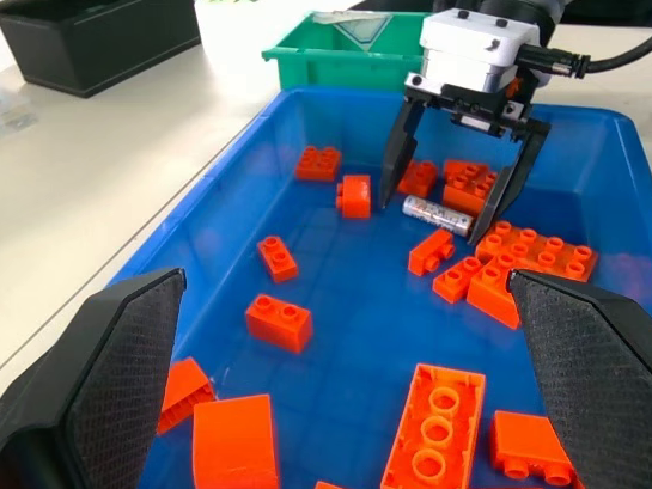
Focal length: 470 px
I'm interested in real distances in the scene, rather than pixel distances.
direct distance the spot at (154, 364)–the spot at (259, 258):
206 mm
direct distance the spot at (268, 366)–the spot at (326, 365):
28 mm
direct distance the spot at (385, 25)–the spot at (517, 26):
242 mm
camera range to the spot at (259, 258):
286 mm
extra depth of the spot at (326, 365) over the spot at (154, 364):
148 mm
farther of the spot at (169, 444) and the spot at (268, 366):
the spot at (268, 366)
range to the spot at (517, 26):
230 mm
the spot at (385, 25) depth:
447 mm
